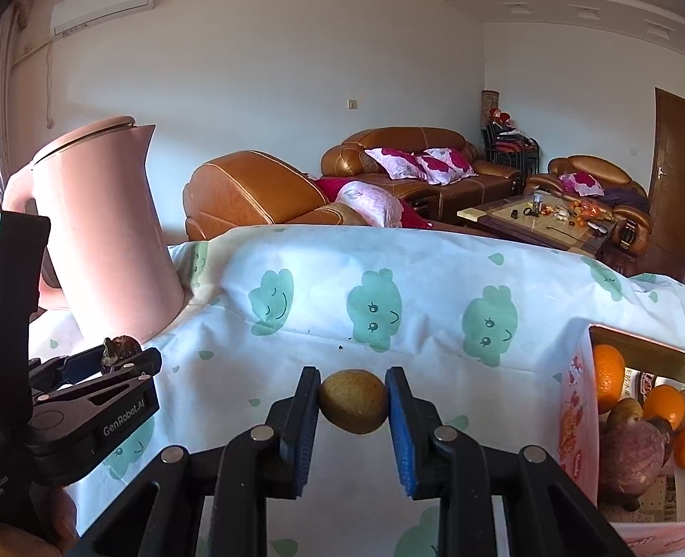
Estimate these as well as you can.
pixel of the box: [577, 431]
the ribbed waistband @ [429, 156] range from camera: Ribbed waistband not found
lens-to-small yellow-brown fruit @ [353, 401] distance: 99 millimeters
